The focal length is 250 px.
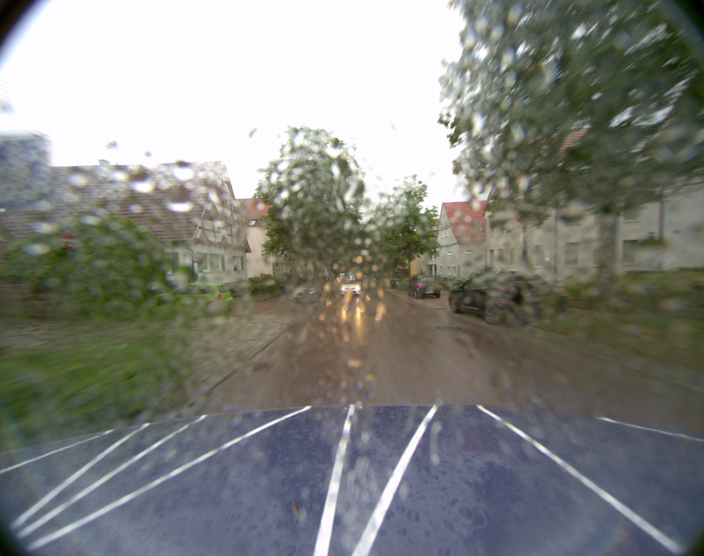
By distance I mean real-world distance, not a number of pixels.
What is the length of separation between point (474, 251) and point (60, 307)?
32.6 m

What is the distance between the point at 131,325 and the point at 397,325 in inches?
389

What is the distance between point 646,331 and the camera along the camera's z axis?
4.38m

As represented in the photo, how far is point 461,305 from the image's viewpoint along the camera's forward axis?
9.41 meters

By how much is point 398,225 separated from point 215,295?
15827 millimetres

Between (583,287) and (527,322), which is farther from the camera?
(583,287)

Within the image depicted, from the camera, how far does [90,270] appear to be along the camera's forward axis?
8.74 meters

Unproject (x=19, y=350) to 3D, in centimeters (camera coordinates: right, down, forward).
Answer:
(-829, 174, 615)

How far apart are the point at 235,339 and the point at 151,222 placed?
13.9 m

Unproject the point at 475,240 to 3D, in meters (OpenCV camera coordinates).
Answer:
(14.40, -4.67, 29.07)

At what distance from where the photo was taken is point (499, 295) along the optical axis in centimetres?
689

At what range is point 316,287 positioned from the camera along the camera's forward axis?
16.8 metres

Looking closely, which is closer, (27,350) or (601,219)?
(601,219)

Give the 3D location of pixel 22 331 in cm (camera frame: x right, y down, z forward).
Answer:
(-1043, 158, 780)

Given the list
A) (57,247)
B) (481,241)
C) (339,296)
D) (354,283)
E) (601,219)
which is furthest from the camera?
(481,241)

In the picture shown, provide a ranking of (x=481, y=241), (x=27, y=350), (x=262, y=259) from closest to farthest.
(x=27, y=350)
(x=481, y=241)
(x=262, y=259)

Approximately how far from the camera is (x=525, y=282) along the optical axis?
280 inches

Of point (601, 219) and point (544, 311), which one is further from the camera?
point (544, 311)

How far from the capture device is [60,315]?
8919 millimetres

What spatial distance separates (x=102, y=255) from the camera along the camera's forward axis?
8946 millimetres

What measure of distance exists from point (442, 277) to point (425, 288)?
1681 centimetres

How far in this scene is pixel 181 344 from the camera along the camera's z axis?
3789 millimetres

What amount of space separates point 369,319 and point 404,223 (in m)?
12.9
